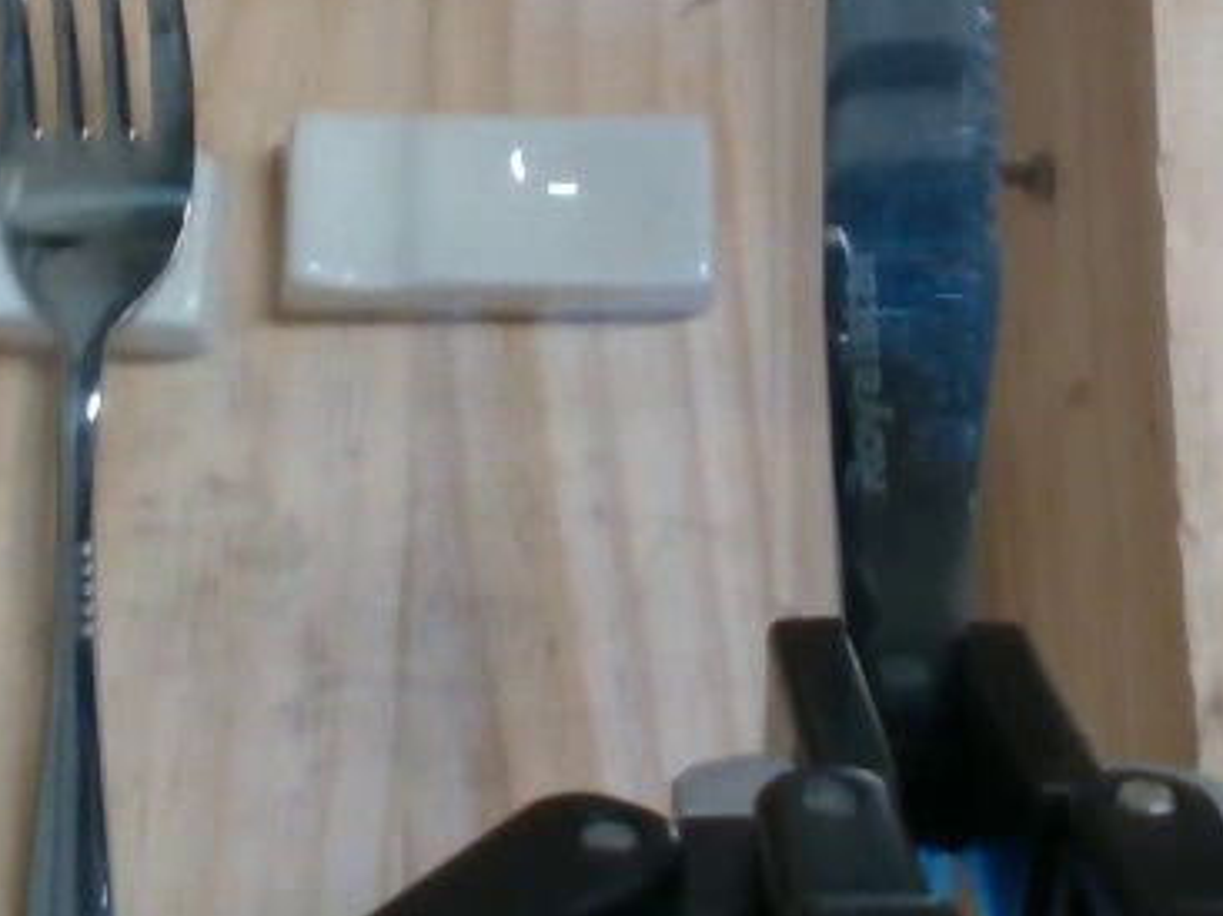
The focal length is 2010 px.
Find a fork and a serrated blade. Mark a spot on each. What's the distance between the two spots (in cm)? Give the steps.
Fork: at (91, 198), depth ≈ 33.4 cm
Serrated blade: at (910, 25), depth ≈ 17.6 cm
Offset across the image ≈ 10.6 cm
Depth offset = 33.4 − 17.6 = 15.8 cm
Straight-line distance = √(offset across the image² + depth offset²) = √(10.6² + 15.8²) = 19.0 cm
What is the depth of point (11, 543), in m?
0.344
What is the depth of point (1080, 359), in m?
0.306
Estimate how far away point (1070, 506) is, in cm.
30.9
